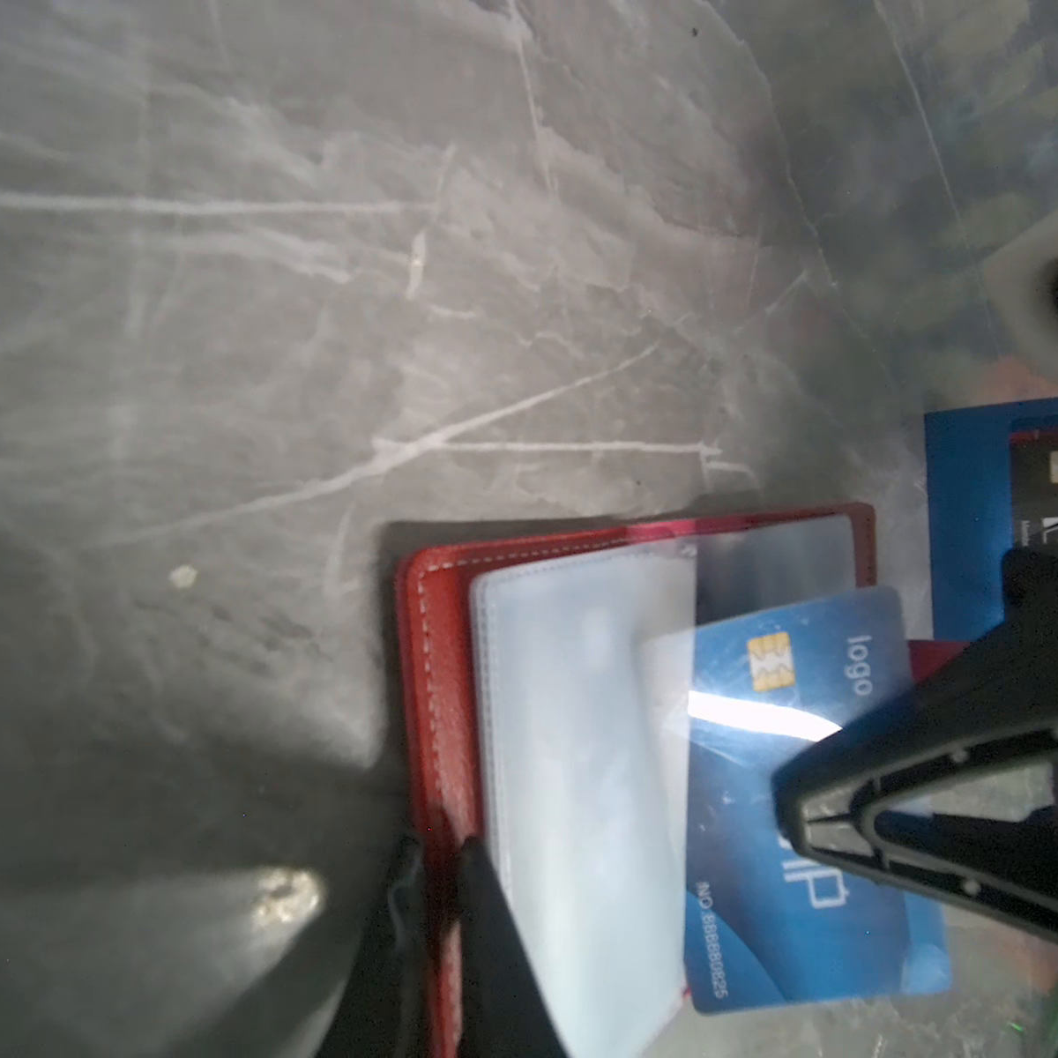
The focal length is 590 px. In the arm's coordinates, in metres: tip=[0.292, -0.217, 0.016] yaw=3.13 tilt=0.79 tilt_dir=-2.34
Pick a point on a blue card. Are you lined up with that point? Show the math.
Blue card: pixel (811, 643)
Spot straight below the gripper: (440, 851)
Error right in the picture ≈ 0.073 m
Error up in the picture ≈ 0.031 m
Picture right, in the arm's axes = (cos(yaw), sin(yaw)) = (cos(3.13), sin(3.13)) = (-1.000, 0.012)
Picture up, in the arm's axes = (-sin(yaw), cos(yaw)) = (-0.012, -1.000)
Move = error right · picture right + error up · picture up = 0.073 · (-1.000, 0.012) + 0.031 · (-0.012, -1.000) = (-0.073, -0.030) m
Goal = tip + move = (0.292, -0.217) + (-0.073, -0.030) = (0.219, -0.247) m
Length of the move = √((-0.073)² + (-0.030)²) = 0.079 m
Lined up (within 0.02 m)? 0.079 ≥ 0.02, so no
